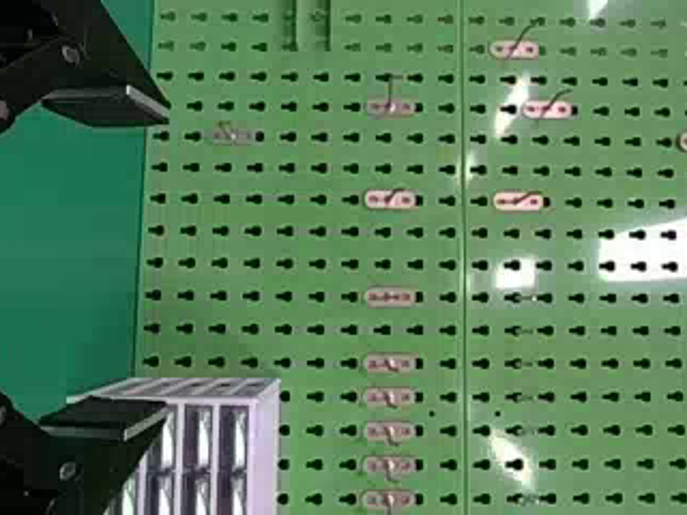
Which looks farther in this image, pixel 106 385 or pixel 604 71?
pixel 604 71

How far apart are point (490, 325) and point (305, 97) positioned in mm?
459

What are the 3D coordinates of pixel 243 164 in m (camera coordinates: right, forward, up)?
(-0.155, 0.739, 0.146)

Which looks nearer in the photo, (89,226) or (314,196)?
(89,226)

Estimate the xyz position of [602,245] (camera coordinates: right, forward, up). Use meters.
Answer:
(0.405, 0.696, 0.018)

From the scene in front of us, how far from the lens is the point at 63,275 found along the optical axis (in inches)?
22.16

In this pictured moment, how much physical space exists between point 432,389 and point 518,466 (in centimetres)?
18.0

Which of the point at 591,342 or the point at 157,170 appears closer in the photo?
the point at 591,342

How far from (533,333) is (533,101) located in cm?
36.8

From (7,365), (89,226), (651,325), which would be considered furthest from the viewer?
(651,325)

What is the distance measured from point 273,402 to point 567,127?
0.62 meters

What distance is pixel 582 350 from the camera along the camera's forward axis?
0.69m

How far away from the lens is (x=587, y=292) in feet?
2.27

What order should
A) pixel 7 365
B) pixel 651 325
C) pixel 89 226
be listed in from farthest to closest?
pixel 651 325
pixel 89 226
pixel 7 365

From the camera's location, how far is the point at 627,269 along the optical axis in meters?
0.69

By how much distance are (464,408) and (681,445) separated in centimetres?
33.7

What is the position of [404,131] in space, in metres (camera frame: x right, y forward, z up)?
(0.098, 0.729, 0.198)

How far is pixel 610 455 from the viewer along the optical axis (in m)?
0.67

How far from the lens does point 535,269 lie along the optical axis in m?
0.70

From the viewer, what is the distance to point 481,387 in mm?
688

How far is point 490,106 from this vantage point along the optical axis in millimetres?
724

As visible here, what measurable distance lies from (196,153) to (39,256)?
0.29 meters

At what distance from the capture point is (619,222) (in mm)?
697
